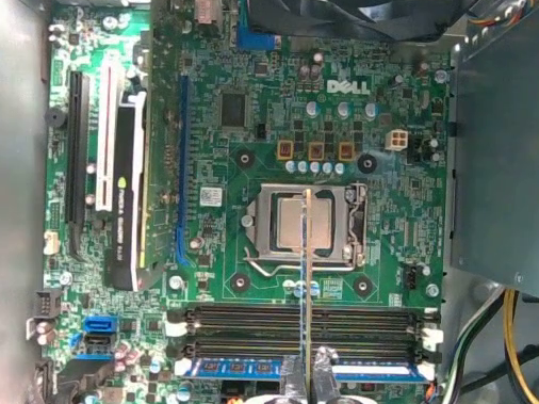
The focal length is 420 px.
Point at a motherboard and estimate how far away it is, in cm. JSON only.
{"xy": [213, 144], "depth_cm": 25.6}
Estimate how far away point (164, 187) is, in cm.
21.1
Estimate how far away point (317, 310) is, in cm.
25.3
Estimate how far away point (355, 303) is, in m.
0.260
